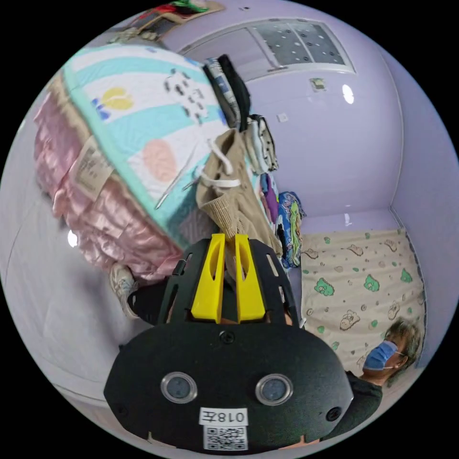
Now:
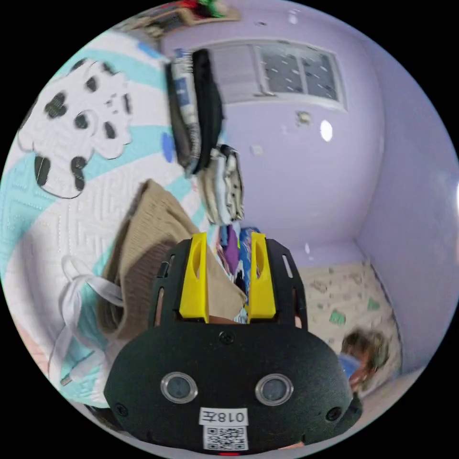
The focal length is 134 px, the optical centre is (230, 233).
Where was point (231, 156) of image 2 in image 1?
[261, 120]
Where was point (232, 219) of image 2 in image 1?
[269, 170]
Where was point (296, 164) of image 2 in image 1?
[322, 128]
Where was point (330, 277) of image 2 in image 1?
[366, 241]
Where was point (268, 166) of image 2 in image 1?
[297, 132]
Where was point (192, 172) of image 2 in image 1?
[238, 131]
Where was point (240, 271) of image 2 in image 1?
[280, 224]
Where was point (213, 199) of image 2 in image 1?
[253, 152]
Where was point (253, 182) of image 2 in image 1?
[284, 148]
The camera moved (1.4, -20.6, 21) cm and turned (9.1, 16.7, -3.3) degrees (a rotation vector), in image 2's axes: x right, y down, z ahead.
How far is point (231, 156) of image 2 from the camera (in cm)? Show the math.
Match in image 1: (261, 120)
Lens distortion: too large to triangulate
Depth ≈ 48.2 cm
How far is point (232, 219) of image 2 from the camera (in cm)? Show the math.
Match in image 1: (269, 170)
Lens distortion: too large to triangulate
Depth ≈ 71.3 cm
